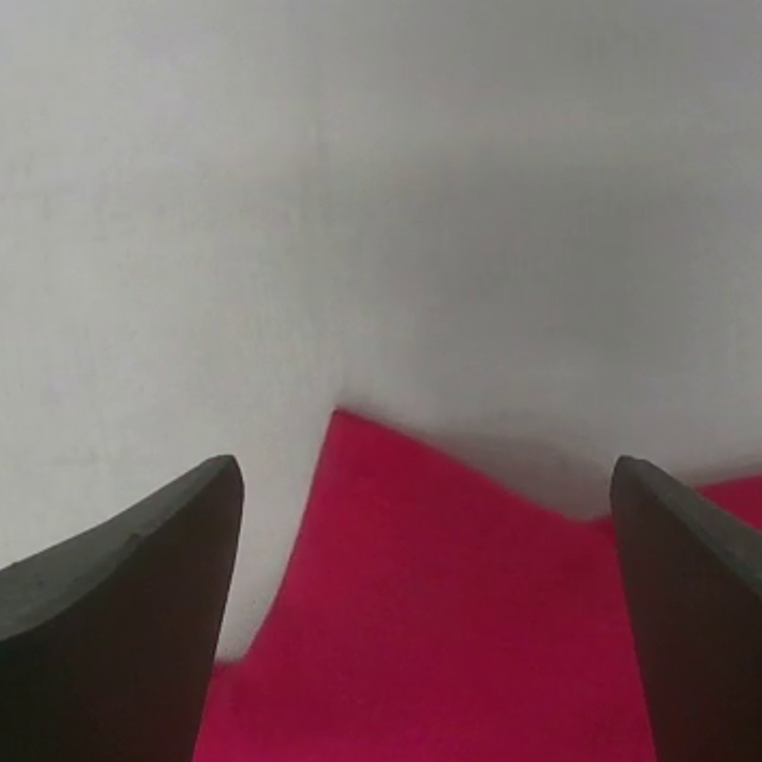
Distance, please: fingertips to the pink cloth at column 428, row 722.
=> 12.7 cm
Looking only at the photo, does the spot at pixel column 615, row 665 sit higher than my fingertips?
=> no
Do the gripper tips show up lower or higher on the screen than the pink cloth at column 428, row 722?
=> higher
